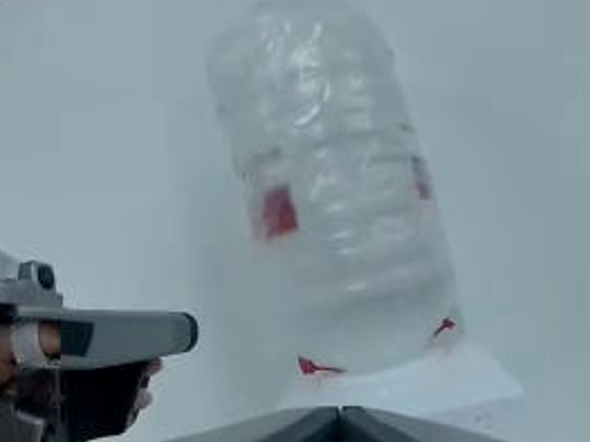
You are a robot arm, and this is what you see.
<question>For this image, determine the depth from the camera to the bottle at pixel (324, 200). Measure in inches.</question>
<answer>14.7 in.</answer>
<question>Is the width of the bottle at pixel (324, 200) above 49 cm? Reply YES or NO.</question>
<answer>NO.</answer>
